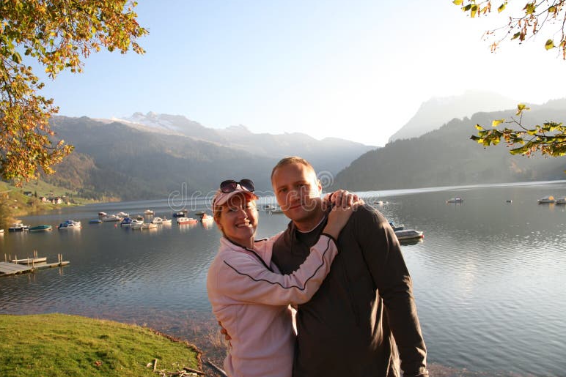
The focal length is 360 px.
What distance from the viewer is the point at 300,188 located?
3631 millimetres

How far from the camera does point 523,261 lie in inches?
1380

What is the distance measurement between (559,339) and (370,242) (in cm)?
2115

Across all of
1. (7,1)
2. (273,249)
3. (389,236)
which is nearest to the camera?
(389,236)

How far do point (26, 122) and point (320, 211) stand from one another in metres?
10.9

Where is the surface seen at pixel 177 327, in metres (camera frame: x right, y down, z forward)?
(-6.28, 8.26, 21.21)

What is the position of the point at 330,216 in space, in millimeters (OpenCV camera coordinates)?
(447, 264, 3407)

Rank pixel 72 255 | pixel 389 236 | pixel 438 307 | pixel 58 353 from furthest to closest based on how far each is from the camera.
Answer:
pixel 72 255 → pixel 438 307 → pixel 58 353 → pixel 389 236

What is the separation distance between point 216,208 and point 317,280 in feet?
5.05

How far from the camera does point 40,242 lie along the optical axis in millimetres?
68444

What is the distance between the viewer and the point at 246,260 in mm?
3559

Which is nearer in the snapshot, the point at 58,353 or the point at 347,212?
the point at 347,212

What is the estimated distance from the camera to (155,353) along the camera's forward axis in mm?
14628

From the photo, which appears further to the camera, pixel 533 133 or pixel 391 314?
pixel 533 133

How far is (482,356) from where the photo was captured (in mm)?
16667

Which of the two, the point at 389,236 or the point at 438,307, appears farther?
the point at 438,307

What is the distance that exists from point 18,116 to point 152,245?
5371 cm

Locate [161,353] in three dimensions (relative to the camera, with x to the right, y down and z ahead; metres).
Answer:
(-5.03, 6.87, 14.81)

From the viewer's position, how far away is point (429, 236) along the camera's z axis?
52.5m

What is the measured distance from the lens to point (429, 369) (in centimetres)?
1524

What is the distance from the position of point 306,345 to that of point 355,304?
2.04ft

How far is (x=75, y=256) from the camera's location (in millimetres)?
51834

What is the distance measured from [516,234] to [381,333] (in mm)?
56555
